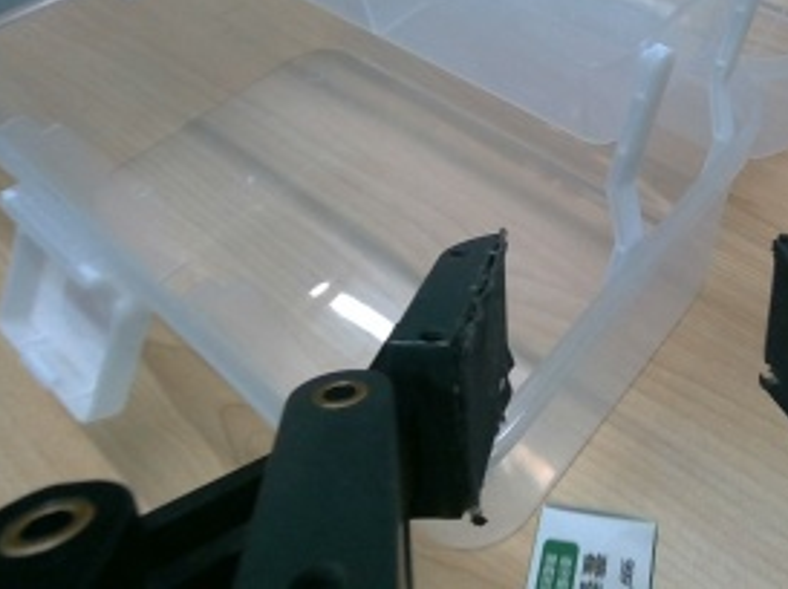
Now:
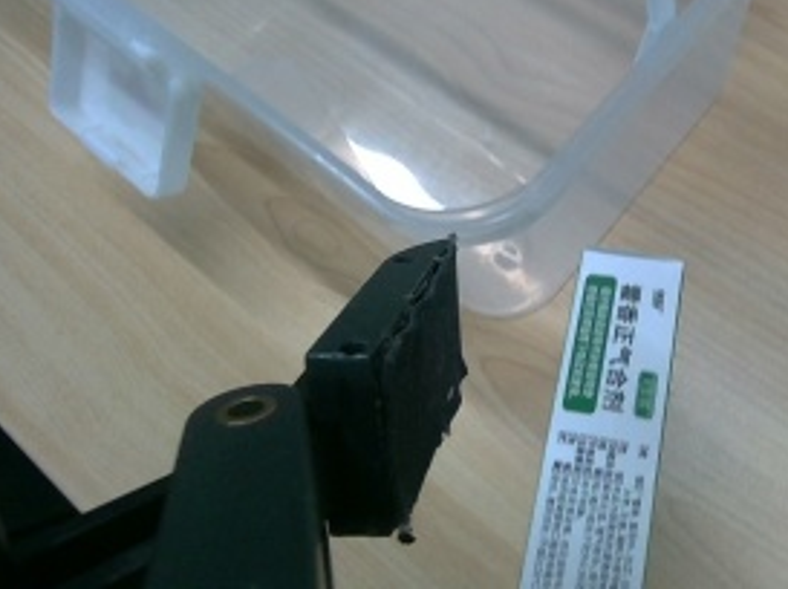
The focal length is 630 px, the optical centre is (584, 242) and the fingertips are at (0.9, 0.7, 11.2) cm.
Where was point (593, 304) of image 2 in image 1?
[550, 578]
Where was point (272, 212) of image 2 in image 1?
[226, 421]
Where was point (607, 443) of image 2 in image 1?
out of view
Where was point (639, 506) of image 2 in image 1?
out of view
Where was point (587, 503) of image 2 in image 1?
out of view
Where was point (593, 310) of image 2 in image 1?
[551, 583]
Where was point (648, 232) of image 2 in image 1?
[628, 443]
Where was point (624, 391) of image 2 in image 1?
out of view
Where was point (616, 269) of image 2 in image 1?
[578, 534]
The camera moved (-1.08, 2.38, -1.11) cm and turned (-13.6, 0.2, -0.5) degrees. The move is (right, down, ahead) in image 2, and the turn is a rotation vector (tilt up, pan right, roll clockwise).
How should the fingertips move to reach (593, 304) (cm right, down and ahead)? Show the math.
Match in image 1: (550, 578)
Lens distortion: small
With the camera's turn undone = (550, 578) rotated by (13.6, -0.2, 0.5) degrees = (549, 404)
Parallax in y = 404 - 304 = 100 px
Pixels from centre = 404 - 242 = 162 px
Depth = (focal length * move down - pixels from centre * move ahead) / parallax = (630 * 2.38 - 162 * (-1.11)) / 100 = (1499.4 - (-179.82)) / 100 = 1679.22 / 100 = 16.8 cm
Right of the camera = (x - centre x) * depth / focal length = (593 - 584) * 16.8 / 630 = 0.2 cm
Down from the camera = (y - centre y) * depth / focal length = (304 - 242) * 16.8 / 630 = 1.7 cm
From the fingertips = (right, down, depth) - fingertips = (0.2, 1.7, 16.8) - (0.9, 0.7, 11.2) = (-0.7, 1.0, 5.6) cm
Would the fingertips close on that exact spot? no
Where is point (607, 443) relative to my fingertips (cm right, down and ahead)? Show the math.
Match in image 1: out of view, so can't triangulate
Estimated depth ≈ 14.7 cm
Right of the camera = (x - centre x) * depth / focal length = (607 - 584) * 14.7 / 630 = 0.5 cm
Down from the camera = (y - centre y) * depth / focal length = (443 - 242) * 14.7 / 630 = 4.7 cm
From the fingertips = (right, down, depth) - fingertips = (0.5, 4.7, 14.7) - (0.9, 0.7, 11.2) = (-0.4, 4.0, 3.5) cm
Would the fingertips close on that exact spot? no
